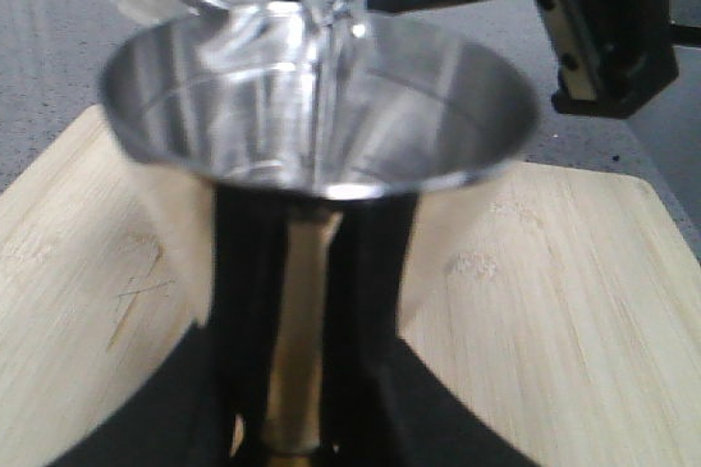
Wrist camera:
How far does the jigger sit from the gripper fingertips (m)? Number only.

0.074

